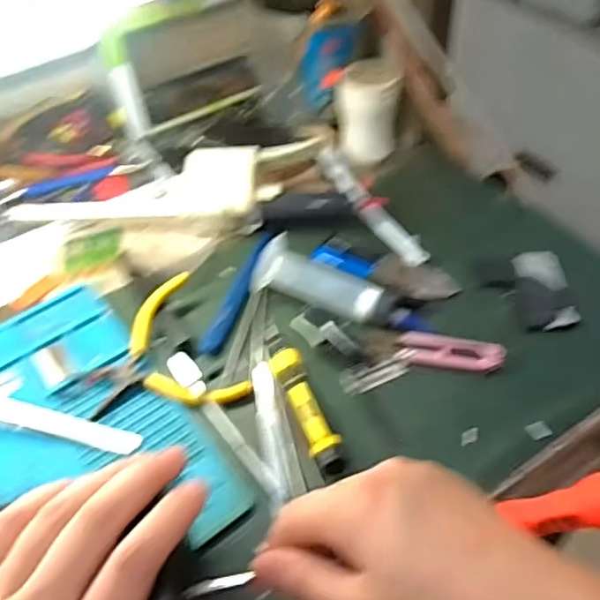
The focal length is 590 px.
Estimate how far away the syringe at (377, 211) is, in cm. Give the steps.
Opposite edges: (320, 150), (420, 265)
Actual size across the line of sight ≈ 13.8 cm
Apparent size = √((420 − 320)² + (265 − 150)²) = 152 px
Depth = focal length × actual size / apparent size = 590 × 13.8 / 152 = 53.6 cm
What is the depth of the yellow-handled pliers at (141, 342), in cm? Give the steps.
Opposite edges: (189, 273), (94, 419)
Actual size across the line of sight ≈ 12.5 cm
Apparent size = √((189 − 94)² + (419 − 273)²) = 174 px
Depth = focal length × actual size / apparent size = 590 × 12.5 / 174 = 42.4 cm
